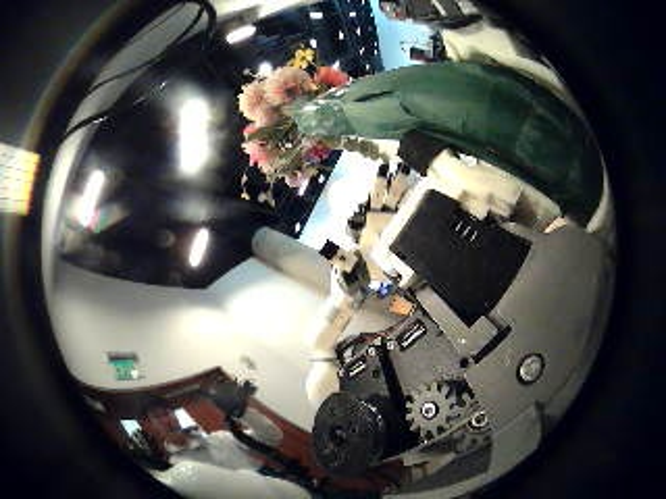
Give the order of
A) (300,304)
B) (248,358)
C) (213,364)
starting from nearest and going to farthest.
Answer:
1. (213,364)
2. (248,358)
3. (300,304)

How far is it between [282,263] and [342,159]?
3.747 meters

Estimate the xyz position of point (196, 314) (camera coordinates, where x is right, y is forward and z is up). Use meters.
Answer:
(-1.754, 1.586, -0.918)

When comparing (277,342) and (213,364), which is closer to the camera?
(213,364)

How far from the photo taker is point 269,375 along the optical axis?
1.280 m

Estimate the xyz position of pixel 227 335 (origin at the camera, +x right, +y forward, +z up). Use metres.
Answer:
(-1.228, 1.546, -1.096)

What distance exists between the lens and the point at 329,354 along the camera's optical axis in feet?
1.218

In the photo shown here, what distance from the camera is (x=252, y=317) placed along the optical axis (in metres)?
1.968

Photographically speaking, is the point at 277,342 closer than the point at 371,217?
No

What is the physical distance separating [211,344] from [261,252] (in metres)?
1.931

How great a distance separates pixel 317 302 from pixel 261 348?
122.9cm

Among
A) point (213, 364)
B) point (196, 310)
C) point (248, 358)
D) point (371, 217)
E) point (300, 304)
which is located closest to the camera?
point (371, 217)

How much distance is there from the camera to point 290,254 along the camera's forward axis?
9.199 ft

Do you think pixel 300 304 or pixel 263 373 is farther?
pixel 300 304

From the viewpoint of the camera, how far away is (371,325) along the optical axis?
2.393 metres

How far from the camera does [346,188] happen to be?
4384 millimetres

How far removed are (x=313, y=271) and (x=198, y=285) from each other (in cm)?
202.0

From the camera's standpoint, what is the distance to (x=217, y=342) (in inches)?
54.98

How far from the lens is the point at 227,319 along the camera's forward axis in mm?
1776

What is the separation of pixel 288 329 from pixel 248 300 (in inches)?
31.36

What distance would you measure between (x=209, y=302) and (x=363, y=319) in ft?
8.067

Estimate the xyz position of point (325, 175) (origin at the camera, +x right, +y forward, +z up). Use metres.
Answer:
(-0.086, 4.579, 2.160)

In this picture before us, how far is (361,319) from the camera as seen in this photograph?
8.152 feet
